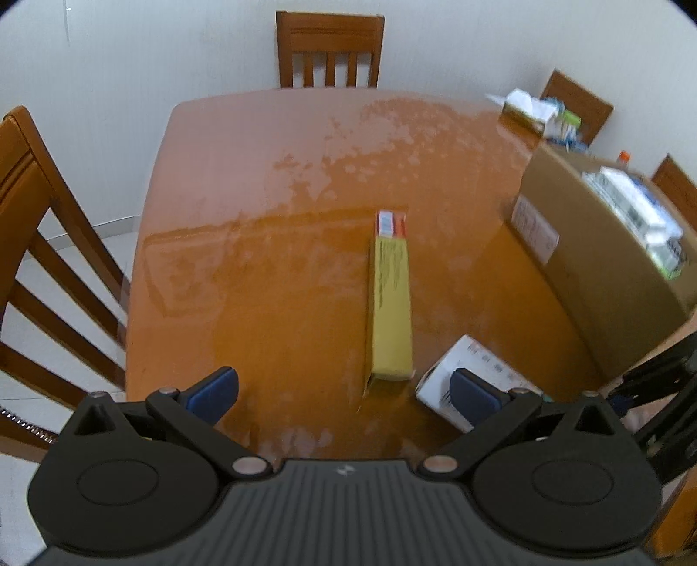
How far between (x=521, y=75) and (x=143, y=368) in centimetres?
175.6

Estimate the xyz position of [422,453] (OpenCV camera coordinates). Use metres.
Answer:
(0.047, 0.098, 0.181)

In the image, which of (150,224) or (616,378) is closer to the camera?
(616,378)

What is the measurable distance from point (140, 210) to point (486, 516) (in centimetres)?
152.5

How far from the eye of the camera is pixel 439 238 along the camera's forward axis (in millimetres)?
303

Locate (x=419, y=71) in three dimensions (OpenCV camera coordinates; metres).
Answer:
(0.297, -0.899, 1.064)

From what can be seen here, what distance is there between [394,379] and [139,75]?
121.3cm

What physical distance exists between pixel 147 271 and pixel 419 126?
0.45m

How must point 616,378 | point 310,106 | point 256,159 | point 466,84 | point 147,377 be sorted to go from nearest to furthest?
1. point 147,377
2. point 616,378
3. point 256,159
4. point 310,106
5. point 466,84

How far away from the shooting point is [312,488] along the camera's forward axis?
0.05 m

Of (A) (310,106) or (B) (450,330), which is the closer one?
(B) (450,330)

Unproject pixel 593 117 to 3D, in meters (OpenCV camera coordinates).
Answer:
(1.085, -0.775, 0.952)

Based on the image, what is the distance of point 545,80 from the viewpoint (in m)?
1.16

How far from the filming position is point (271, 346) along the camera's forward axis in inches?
8.43

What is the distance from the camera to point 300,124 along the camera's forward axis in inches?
16.63

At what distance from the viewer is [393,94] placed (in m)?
0.57

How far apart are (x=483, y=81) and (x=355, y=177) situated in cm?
130.0

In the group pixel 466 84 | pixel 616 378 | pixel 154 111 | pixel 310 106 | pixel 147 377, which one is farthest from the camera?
pixel 466 84

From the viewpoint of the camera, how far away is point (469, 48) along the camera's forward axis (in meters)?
1.00

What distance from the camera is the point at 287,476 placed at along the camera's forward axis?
0.05 m

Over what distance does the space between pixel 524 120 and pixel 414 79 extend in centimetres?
69.8

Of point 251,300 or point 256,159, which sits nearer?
point 251,300

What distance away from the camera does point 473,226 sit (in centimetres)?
32.3
